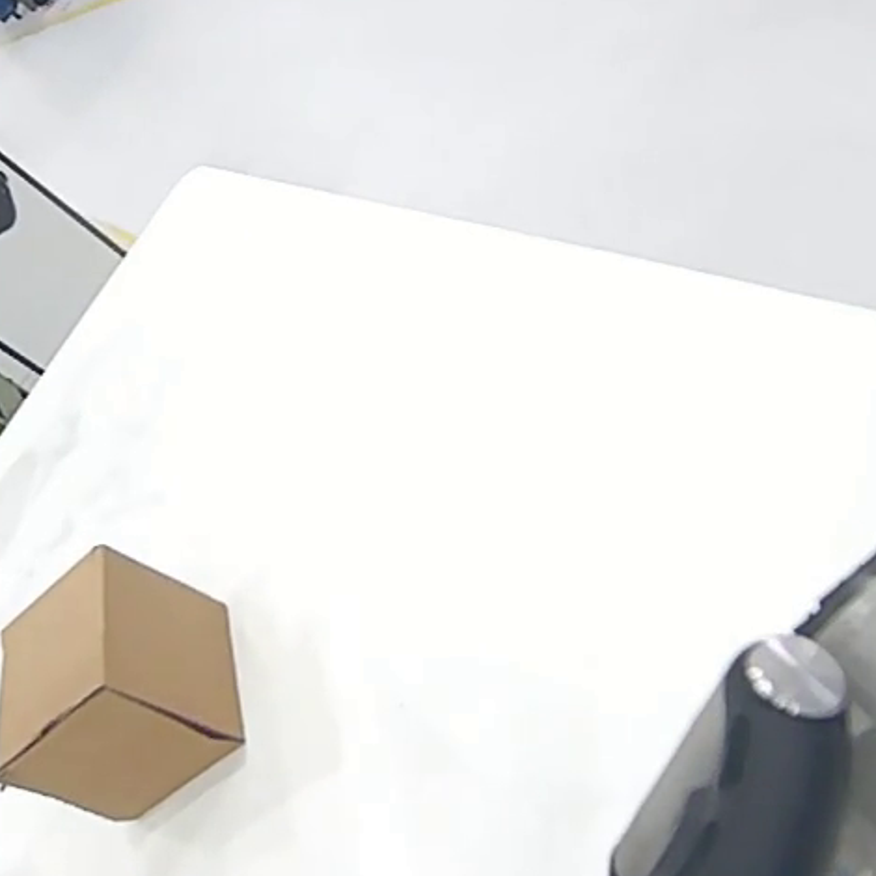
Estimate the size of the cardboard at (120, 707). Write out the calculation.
True size ≈ 12.2 cm
Opposite edges: (114, 819), (130, 562)
Size in the image = √((130 - 114)² + (819 - 562)²) = 257 px
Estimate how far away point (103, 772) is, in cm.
39.8
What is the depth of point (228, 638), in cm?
45.2
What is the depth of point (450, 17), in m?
2.050
